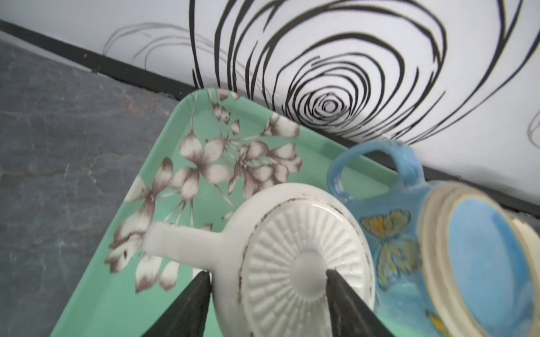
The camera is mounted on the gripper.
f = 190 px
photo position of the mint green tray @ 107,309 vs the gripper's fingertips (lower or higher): lower
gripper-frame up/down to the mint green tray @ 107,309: down by 5.5 centimetres
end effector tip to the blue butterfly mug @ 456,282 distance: 8.8 centimetres
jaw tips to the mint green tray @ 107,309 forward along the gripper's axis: 1.5 centimetres
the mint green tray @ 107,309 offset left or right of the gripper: left by 11.4 centimetres
